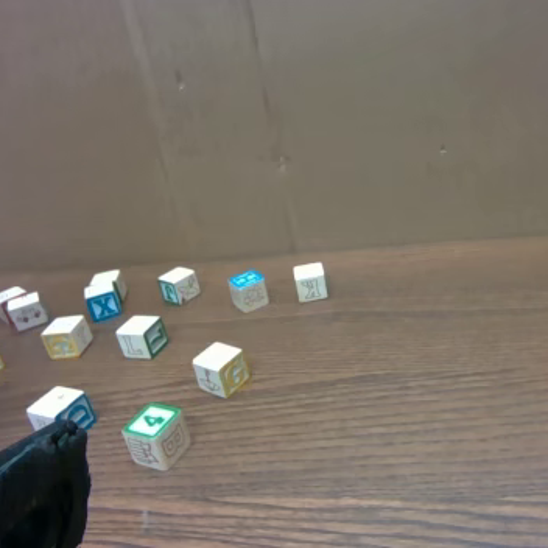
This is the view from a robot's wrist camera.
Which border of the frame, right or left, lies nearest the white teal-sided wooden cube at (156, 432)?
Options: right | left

left

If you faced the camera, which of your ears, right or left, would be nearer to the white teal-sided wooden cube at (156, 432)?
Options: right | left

right

